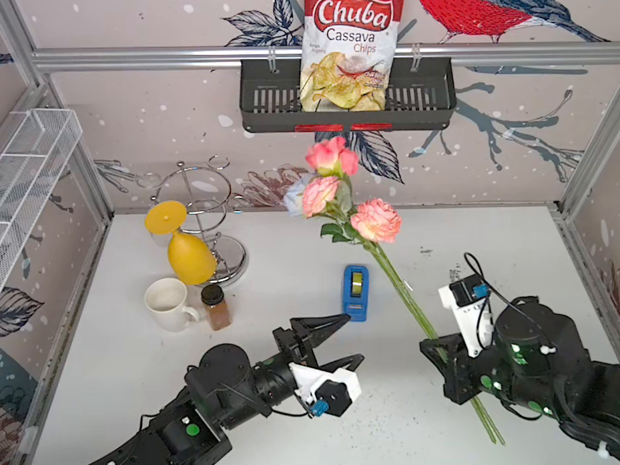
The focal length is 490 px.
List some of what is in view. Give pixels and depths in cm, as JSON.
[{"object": "white ceramic mug", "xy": [166, 298], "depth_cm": 99.1}, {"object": "Chuba cassava chips bag", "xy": [348, 48], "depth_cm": 86.3}, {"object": "yellow plastic wine glass", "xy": [190, 259], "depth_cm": 92.1}, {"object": "brown spice jar", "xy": [212, 295], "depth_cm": 94.8}, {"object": "chrome wire glass rack", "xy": [203, 186], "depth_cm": 122.5}]
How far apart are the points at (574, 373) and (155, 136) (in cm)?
94.8
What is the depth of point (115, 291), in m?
1.073
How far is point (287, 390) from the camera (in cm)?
61.0
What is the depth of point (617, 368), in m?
0.488
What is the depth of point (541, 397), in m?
0.508
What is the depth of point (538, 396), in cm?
51.2
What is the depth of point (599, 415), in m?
0.453
